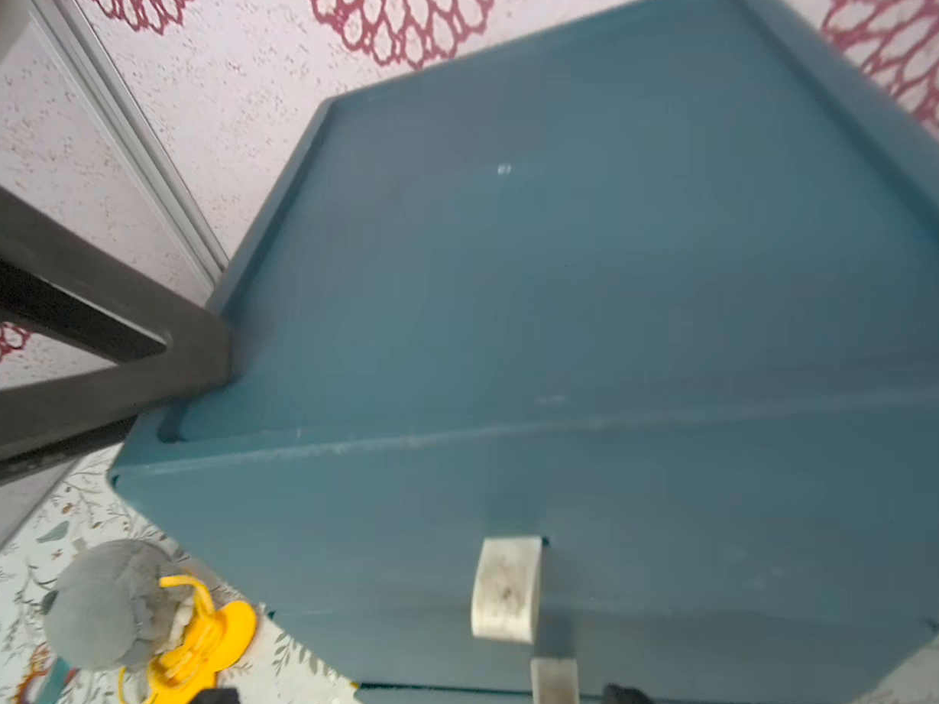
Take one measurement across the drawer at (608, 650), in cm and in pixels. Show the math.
True span ≈ 18.1 cm
Endpoints: (290, 633), (887, 666)
Span in pixels = √((887 − 290)² + (666 − 633)²) = 598 px
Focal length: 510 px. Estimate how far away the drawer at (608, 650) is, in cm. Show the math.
Depth = focal length × true span ÷ span in pixels = 510 × 18.1 ÷ 598 = 15.4 cm
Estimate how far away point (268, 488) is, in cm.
11.5
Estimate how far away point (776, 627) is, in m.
0.132
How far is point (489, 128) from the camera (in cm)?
17.9
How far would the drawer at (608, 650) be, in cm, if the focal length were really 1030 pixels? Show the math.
Depth = focal length × true span ÷ span in pixels = 1030 × 18.1 ÷ 598 = 31.2 cm
